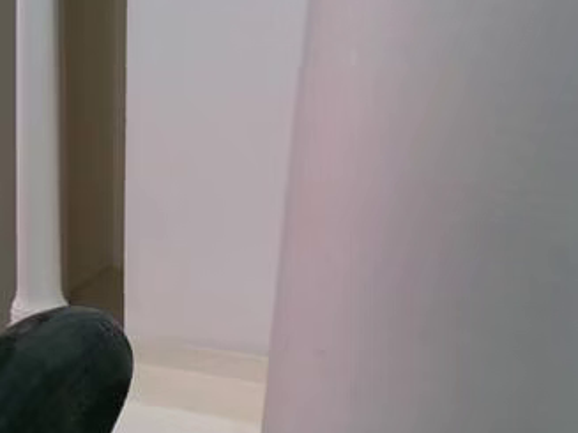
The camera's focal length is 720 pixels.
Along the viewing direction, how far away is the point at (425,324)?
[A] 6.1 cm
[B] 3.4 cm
[A] 6.1 cm
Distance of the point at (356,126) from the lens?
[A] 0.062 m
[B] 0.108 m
[A] 0.062 m
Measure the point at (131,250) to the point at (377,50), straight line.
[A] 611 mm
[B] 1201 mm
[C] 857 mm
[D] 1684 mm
[A] 611 mm
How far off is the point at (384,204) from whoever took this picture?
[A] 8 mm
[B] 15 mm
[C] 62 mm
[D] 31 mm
[C] 62 mm
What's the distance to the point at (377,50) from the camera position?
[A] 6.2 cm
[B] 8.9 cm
[A] 6.2 cm
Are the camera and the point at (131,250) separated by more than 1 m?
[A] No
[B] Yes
[A] No
